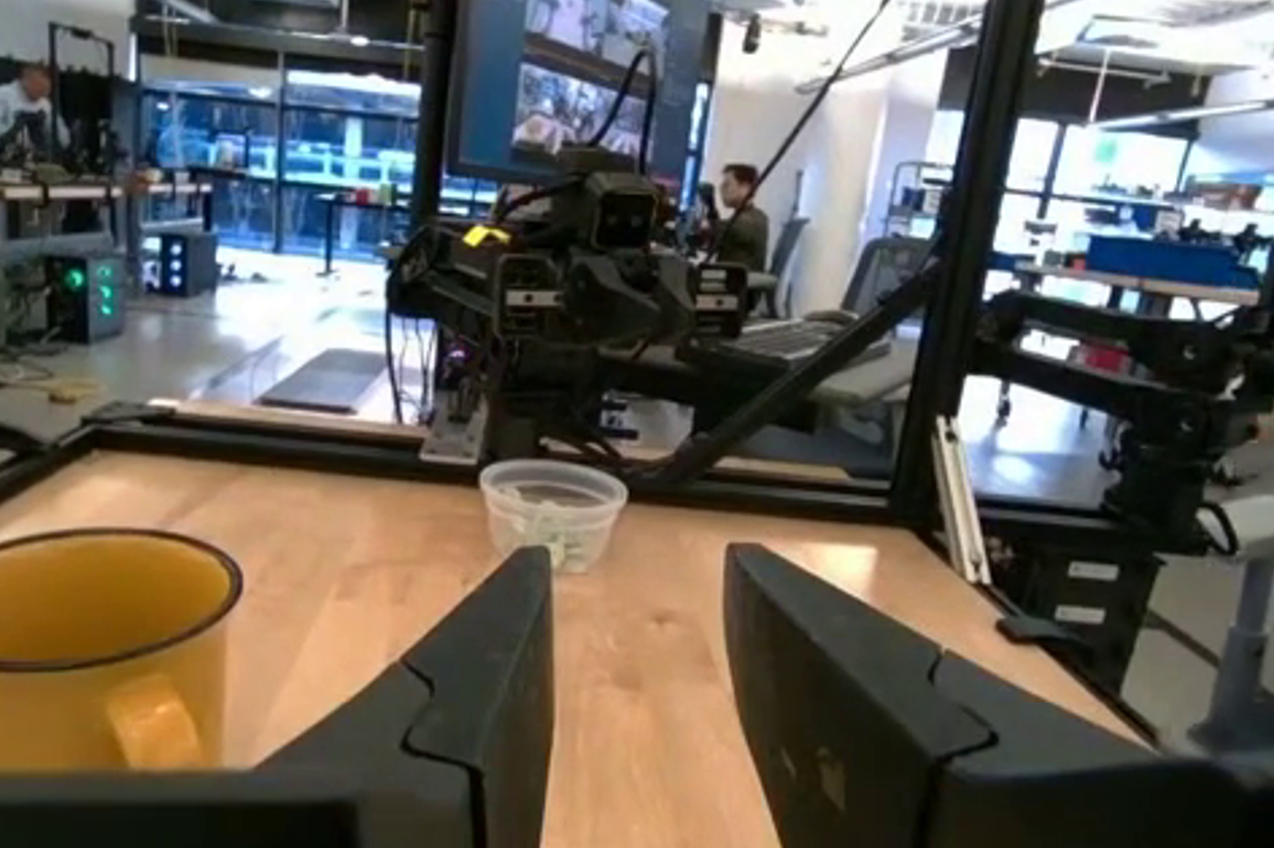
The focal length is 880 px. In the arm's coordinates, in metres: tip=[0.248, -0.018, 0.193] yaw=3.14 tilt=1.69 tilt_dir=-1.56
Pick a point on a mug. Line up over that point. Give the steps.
Mug: at (63, 627)
Spot straight below the gripper: below the picture
Error right in the picture: about -0.201 m
Error up in the picture: about 0.235 m
Picture right, in the arm's axes = (cos(yaw), sin(yaw)) = (cos(3.14), sin(3.14)) = (-1.000, 0.002)
Picture up, in the arm's axes = (-sin(yaw), cos(yaw)) = (-0.002, -1.000)
Move = error right * picture right + error up * picture up = -0.201 * (-1.000, 0.002) + 0.235 * (-0.002, -1.000) = (0.201, -0.235) m
Goal = tip + move = (0.248, -0.018) + (0.201, -0.235) = (0.449, -0.253) m
Length of the move = sqrt(0.201^2 + (-0.235)^2) = 0.309 m
Already lined up (within 0.02 m)? 0.309 >= 0.02, so no
